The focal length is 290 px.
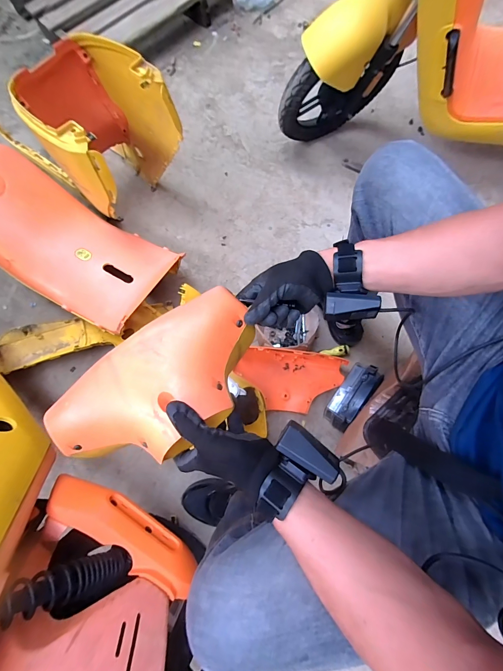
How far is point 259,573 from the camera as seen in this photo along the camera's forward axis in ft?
0.903

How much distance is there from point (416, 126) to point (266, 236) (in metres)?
0.719

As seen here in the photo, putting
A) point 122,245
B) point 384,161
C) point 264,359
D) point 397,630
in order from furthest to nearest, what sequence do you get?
point 122,245
point 264,359
point 384,161
point 397,630

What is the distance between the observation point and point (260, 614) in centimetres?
25.5

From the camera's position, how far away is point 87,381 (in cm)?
36.1

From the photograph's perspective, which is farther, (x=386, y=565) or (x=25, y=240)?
(x=25, y=240)

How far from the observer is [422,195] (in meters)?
0.395

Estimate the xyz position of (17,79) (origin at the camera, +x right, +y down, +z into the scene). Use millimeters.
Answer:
(-530, -580, 677)

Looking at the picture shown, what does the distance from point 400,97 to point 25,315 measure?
1.600m

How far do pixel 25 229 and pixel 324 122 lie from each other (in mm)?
1047

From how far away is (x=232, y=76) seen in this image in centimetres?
130.2

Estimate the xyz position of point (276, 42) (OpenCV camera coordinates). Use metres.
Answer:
(0.116, -1.320, 1.330)

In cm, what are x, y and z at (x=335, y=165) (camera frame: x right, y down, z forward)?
(31.0, -62.2, 106.8)

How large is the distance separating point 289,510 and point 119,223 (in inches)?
42.74

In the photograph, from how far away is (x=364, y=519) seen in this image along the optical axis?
1.056ft

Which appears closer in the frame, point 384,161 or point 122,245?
point 384,161

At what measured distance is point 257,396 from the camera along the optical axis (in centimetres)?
74.5

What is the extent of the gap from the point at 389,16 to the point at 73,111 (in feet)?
2.797

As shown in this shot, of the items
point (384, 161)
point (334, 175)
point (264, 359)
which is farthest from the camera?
point (334, 175)

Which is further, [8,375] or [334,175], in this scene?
[334,175]

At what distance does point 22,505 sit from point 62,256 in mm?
656

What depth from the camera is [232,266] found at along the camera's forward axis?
38.39 inches

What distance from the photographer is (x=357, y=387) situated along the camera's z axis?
752mm
